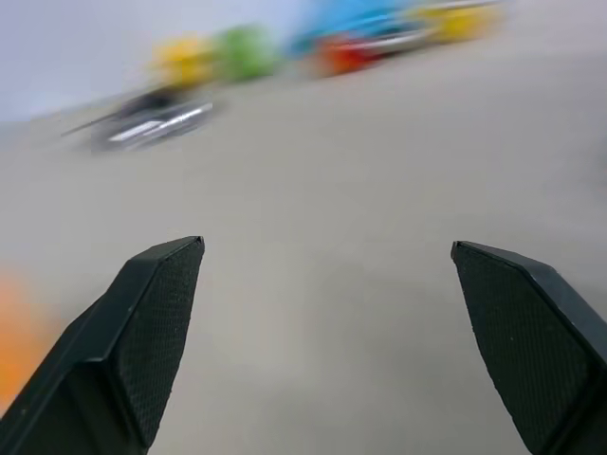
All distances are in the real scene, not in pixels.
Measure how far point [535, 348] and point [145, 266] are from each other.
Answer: about 0.076 m
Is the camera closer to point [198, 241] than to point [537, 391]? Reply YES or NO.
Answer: NO
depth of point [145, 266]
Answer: about 0.073 m
